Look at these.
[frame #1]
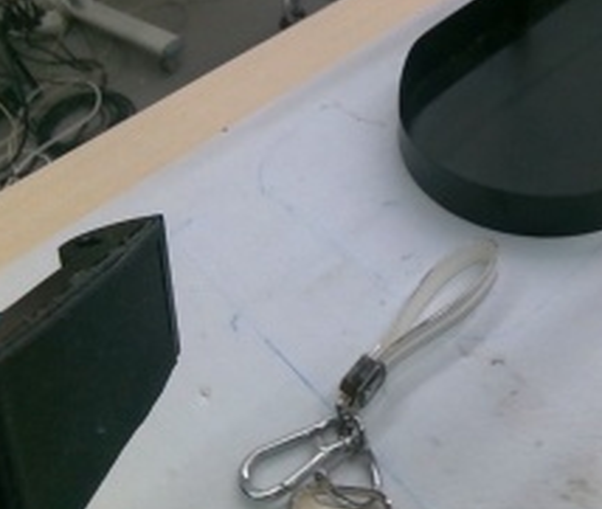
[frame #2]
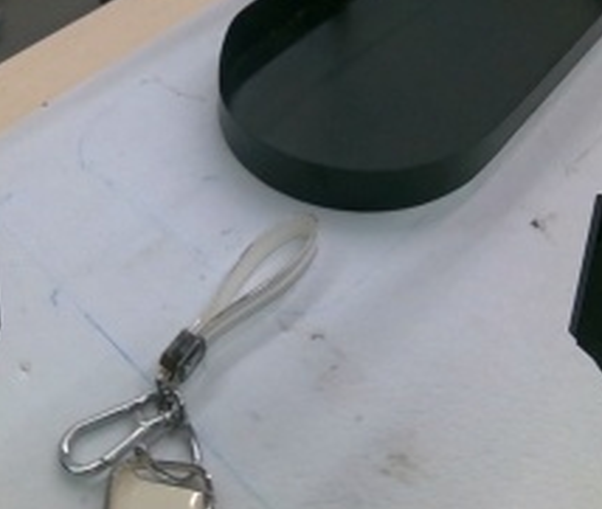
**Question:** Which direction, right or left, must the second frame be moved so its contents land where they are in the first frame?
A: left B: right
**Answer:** B

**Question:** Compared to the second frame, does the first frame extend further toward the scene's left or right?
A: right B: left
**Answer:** B

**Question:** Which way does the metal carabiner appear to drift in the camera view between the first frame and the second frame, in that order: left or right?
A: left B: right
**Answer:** A

